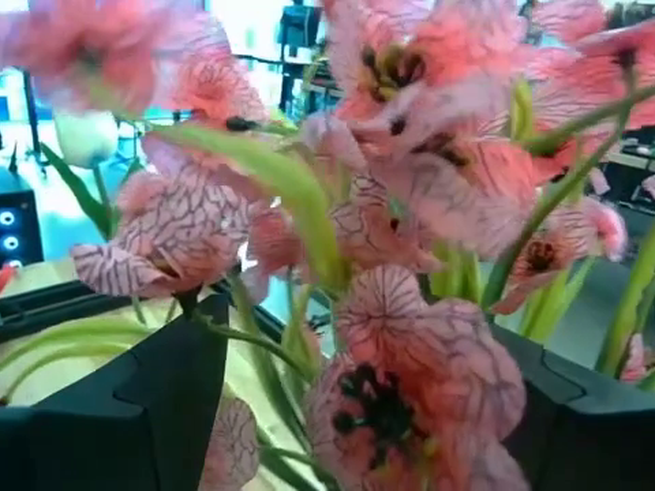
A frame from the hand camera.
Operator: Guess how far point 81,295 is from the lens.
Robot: 586mm
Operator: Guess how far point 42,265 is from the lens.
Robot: 643mm
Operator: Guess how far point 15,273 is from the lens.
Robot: 608mm
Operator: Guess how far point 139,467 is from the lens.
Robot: 55mm
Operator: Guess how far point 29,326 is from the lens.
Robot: 516mm
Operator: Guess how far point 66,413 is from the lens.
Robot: 39mm
